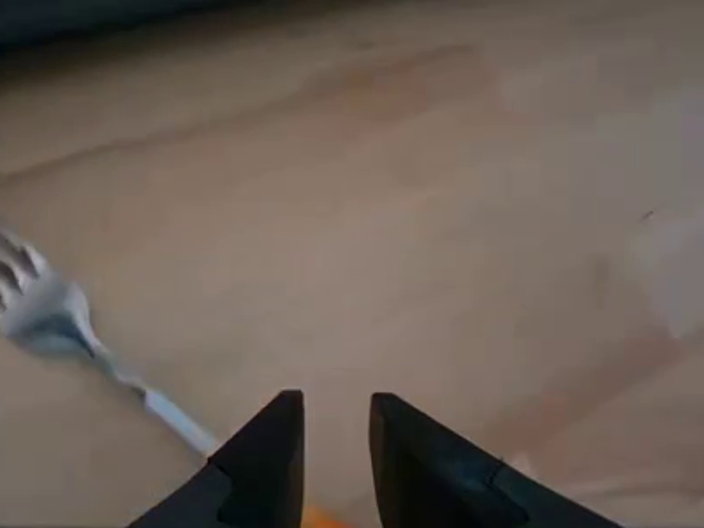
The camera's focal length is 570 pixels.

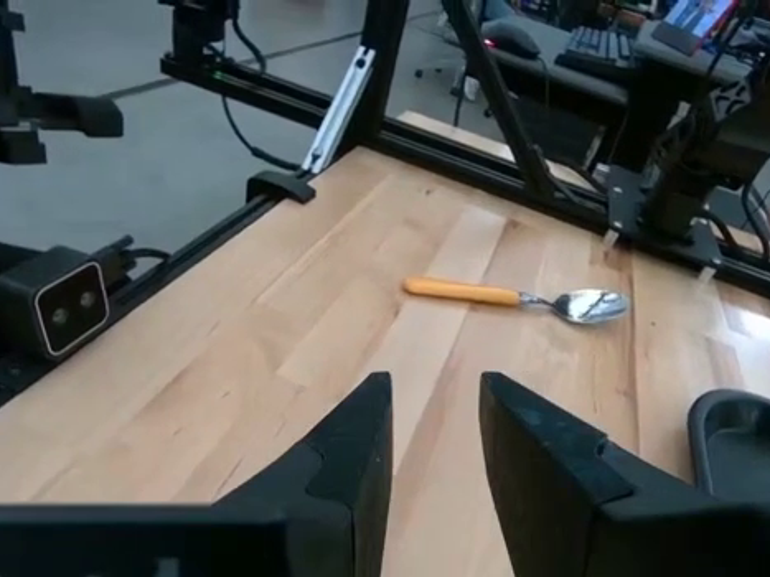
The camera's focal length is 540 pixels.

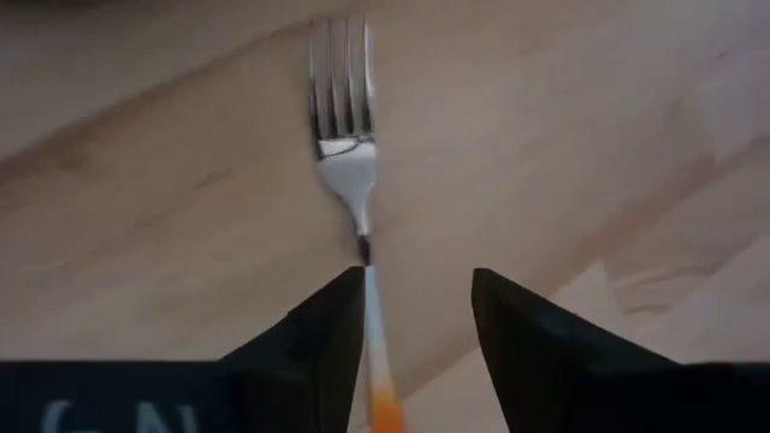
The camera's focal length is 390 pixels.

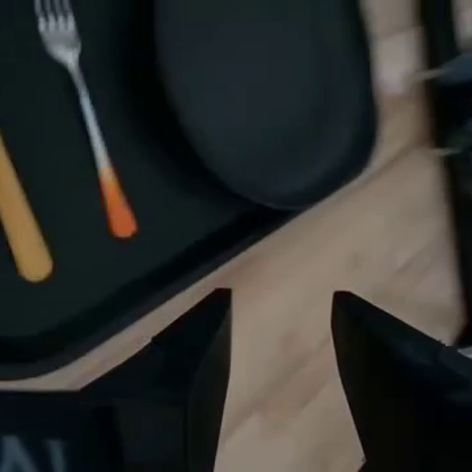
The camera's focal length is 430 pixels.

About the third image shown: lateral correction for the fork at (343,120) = 2.5 centimetres to the left
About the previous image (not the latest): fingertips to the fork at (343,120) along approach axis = 4.1 centimetres
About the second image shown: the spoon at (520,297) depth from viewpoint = 44.6 centimetres
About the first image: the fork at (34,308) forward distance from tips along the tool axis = 4.9 centimetres
